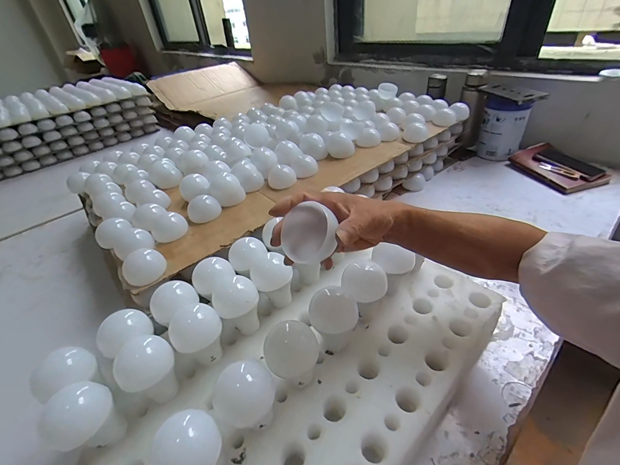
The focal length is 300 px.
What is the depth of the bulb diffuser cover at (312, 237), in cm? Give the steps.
Endpoints: (309, 200), (309, 264)
True size ≈ 6.9 cm
Size in the image = 264 - 200 = 64 px
Depth = focal length × true size / size in the image = 300 × 6.9 / 64 = 32.3 cm
